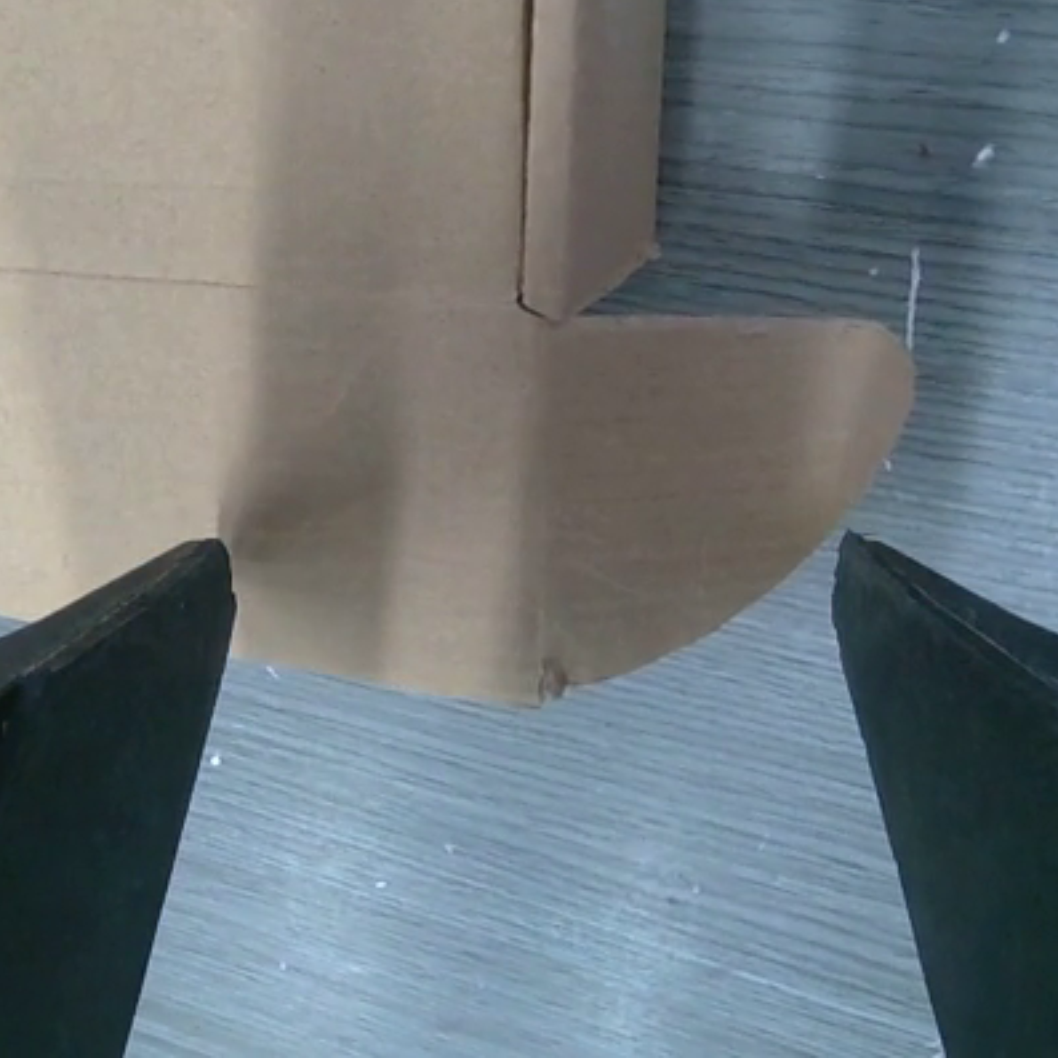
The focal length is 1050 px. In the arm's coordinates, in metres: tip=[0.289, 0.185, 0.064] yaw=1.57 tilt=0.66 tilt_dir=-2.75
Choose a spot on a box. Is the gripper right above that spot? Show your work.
Box: pixel (182, 139)
Spot straight below the gripper: (522, 556)
Gap right in the picture ≈ -0.041 m
Gap up in the picture ≈ 0.057 m
Picture right, in the arm's axes = (cos(yaw), sin(yaw)) = (cos(1.57), sin(1.57)) = (0.001, 1.000)
Picture up, in the arm's axes = (-sin(yaw), cos(yaw)) = (-1.000, 0.001)
Move = gap right * picture right + gap up * picture up = -0.041 * (0.001, 1.000) + 0.057 * (-1.000, 0.001) = (-0.057, -0.041) m
Goal = tip + move = (0.289, 0.185) + (-0.057, -0.041) = (0.232, 0.144) m
Length of the move = sqrt((-0.057)^2 + (-0.041)^2) = 0.070 m
Lined up (within 0.02 m)? 0.070 >= 0.02, so no
